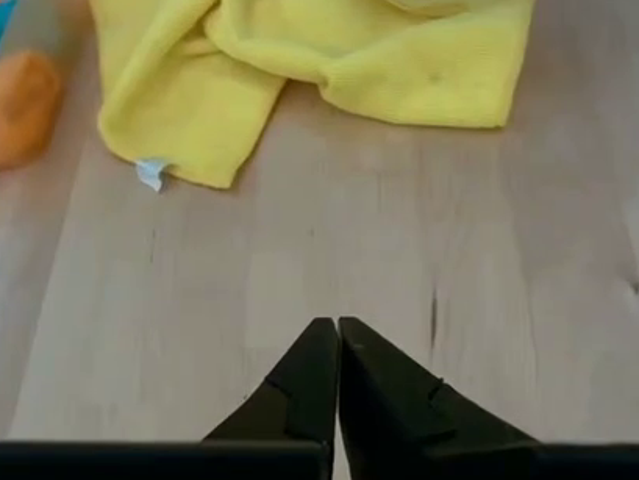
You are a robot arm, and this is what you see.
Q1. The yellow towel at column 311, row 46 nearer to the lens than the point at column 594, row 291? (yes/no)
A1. no

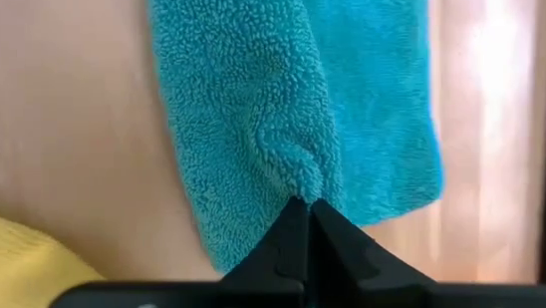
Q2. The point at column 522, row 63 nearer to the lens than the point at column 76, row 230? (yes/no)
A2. no

